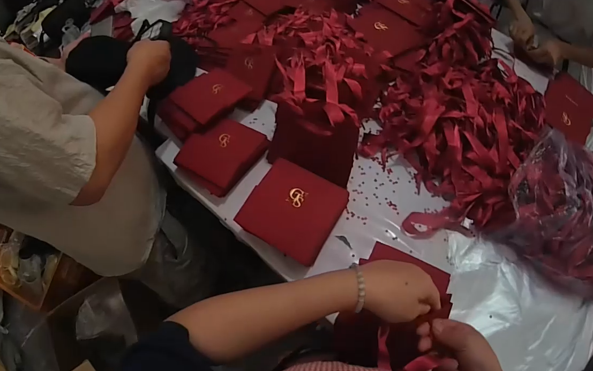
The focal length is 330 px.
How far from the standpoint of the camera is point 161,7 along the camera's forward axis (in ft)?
3.440

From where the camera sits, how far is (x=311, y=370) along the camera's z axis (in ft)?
0.850

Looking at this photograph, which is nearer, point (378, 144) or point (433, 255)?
point (433, 255)

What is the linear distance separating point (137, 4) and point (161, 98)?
2.222 ft

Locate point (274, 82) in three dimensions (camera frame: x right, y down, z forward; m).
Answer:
(-0.045, -0.248, 0.769)

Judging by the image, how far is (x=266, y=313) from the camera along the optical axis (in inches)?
11.75

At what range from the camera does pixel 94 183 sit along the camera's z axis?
0.361 meters

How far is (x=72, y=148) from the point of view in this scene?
314 millimetres

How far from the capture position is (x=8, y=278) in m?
1.113

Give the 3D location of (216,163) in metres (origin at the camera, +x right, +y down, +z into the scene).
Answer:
(-0.151, -0.042, 0.608)

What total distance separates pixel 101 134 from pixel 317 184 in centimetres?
35.1

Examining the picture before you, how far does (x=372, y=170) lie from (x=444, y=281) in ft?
0.804

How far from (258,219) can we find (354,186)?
0.645 feet

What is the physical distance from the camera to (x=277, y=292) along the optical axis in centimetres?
31.0

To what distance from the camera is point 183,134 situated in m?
0.673

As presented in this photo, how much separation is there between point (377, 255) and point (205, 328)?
306mm

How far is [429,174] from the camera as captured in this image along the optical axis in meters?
0.593

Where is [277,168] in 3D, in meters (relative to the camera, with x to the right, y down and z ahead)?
(-0.033, -0.030, 0.572)

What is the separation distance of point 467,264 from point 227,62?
0.696 metres
